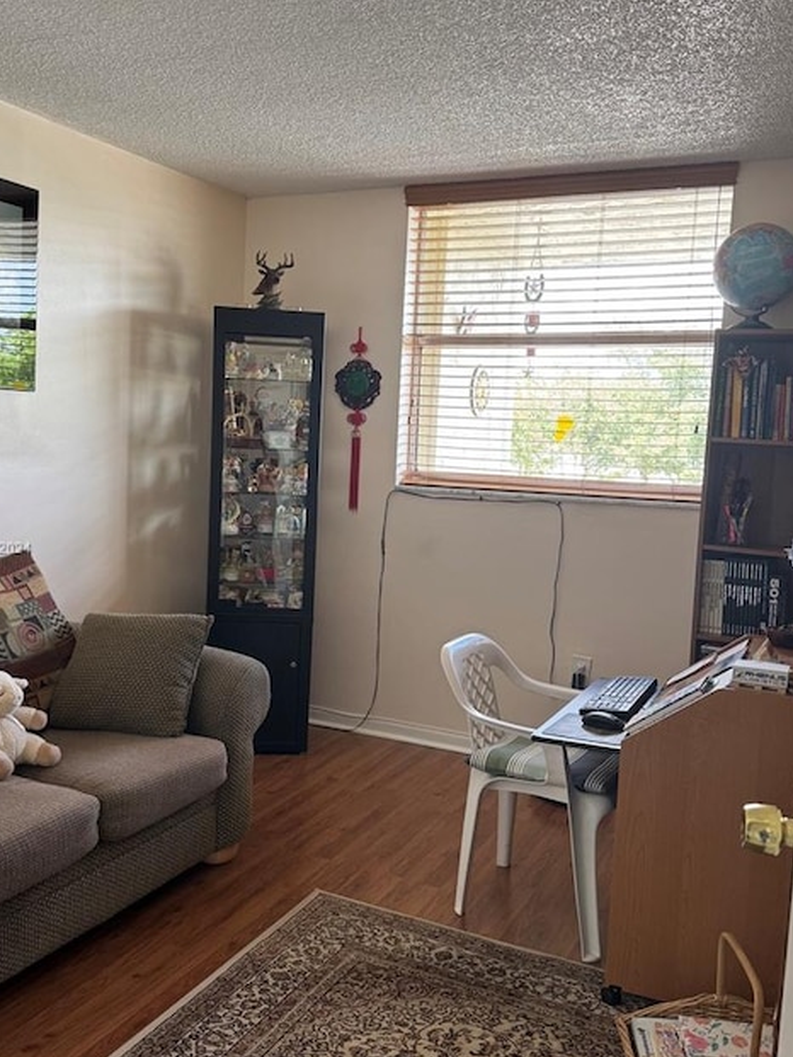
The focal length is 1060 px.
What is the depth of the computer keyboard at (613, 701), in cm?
331.4
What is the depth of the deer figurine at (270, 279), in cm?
465.2
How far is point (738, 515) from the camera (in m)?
3.926
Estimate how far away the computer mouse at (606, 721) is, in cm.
293.8
